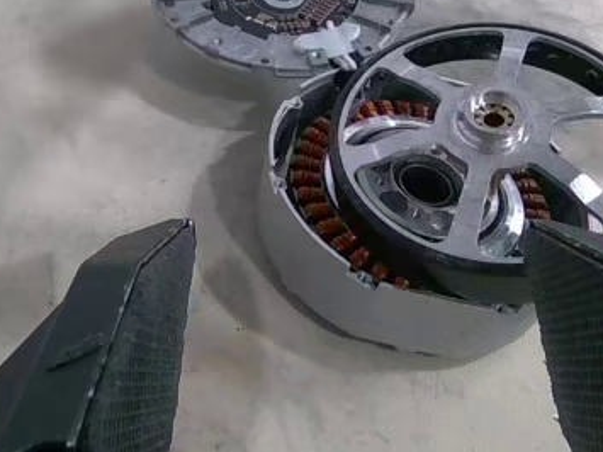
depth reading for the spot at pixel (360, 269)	135 millimetres
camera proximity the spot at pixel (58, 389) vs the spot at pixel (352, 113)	the spot at pixel (58, 389)
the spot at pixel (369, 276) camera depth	135 millimetres
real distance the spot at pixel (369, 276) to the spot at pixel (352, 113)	41 millimetres
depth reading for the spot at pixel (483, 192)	139 millimetres
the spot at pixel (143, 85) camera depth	189 millimetres
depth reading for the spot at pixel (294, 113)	157 millimetres
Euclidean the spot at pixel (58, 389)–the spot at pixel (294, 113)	104 millimetres
